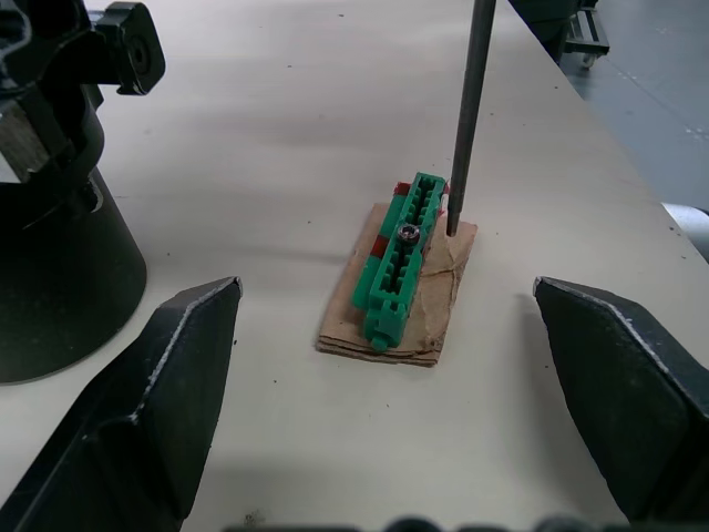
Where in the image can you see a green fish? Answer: Not in the image.
Compare the depth of pixel 597,336 and the green-topped block; which is closer to the camera? Answer: Pixel 597,336.
